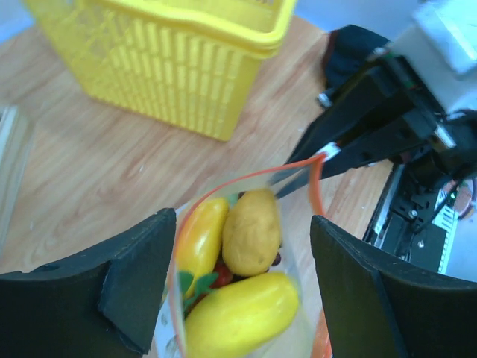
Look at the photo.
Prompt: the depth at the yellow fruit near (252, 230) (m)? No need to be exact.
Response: 0.26 m

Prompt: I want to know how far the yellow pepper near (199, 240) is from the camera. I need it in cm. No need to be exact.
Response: 28 cm

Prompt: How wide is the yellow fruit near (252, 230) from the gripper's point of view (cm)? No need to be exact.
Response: 5 cm

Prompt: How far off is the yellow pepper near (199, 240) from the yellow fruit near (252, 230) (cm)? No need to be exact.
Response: 6 cm

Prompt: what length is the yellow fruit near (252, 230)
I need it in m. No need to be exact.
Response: 0.08 m

